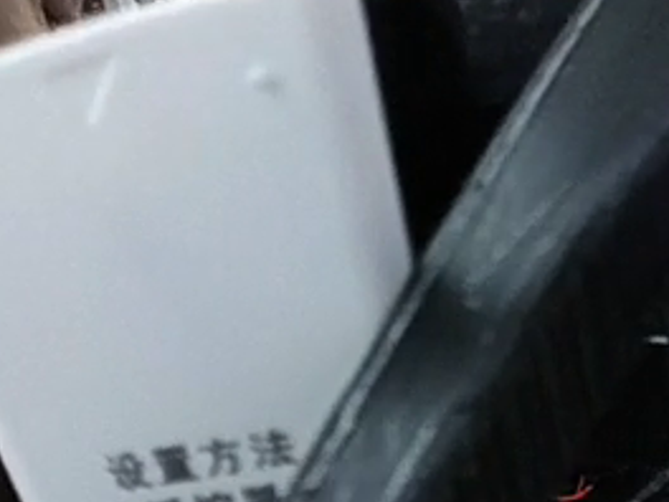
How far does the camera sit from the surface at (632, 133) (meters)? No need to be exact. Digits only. 0.05
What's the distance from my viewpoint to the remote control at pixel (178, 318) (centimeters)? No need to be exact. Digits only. 5
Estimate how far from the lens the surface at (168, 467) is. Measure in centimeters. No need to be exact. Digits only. 5
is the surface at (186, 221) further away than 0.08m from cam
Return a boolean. false
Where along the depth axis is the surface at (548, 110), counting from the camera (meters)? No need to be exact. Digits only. 0.05
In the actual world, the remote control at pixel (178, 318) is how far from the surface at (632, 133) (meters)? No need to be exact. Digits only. 0.03
